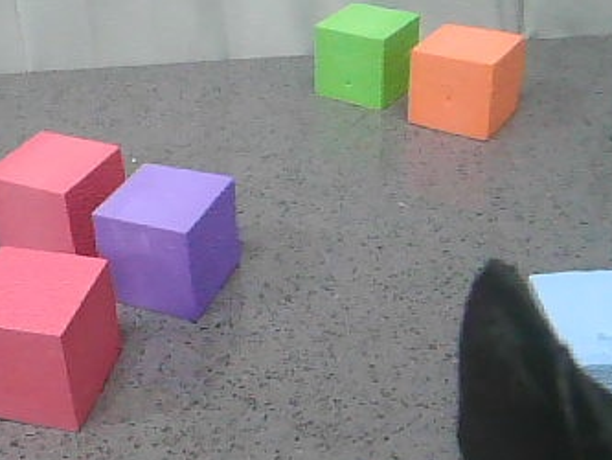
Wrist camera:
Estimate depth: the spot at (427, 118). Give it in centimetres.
67.5 cm.
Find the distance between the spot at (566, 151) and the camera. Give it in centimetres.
64.3 cm.
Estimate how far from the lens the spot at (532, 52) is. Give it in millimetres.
788 mm.
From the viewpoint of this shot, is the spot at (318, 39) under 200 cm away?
Yes.
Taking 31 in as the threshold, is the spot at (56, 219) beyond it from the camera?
No.
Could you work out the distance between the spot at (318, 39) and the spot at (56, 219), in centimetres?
28.8 cm.
